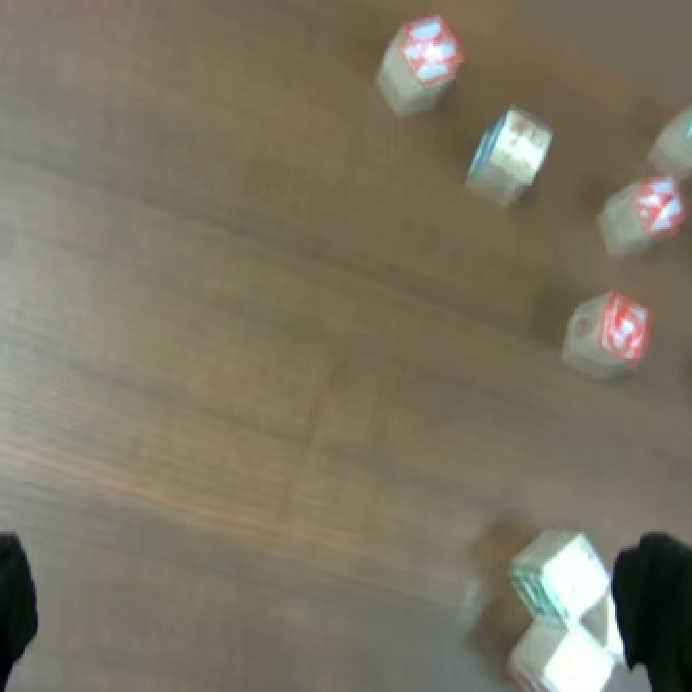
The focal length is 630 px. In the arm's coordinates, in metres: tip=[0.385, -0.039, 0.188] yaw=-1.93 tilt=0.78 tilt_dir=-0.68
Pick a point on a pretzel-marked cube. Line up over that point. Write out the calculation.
Pretzel-marked cube: at (423, 58)
Going straight down, the gripper lands at: (193, 538)
Error right in the image ≈ 0.107 m
Error up in the image ≈ 0.264 m
Image right, in the arm's axes = (cos(yaw), sin(yaw)) = (cos(-1.93), sin(-1.93)) = (-0.352, -0.936)
Image up, in the arm's axes = (-sin(yaw), cos(yaw)) = (0.936, -0.352)
Move = error right × image right + error up × image up = 0.107 × (-0.352, -0.936) + 0.264 × (0.936, -0.352) = (0.209, -0.193) m
Goal = tip + move = (0.385, -0.039) + (0.209, -0.193) = (0.594, -0.232) m
Length of the move = √(0.209² + (-0.193)²) = 0.284 m
Already lined up (within 0.02 m)? 0.284 ≥ 0.02, so no
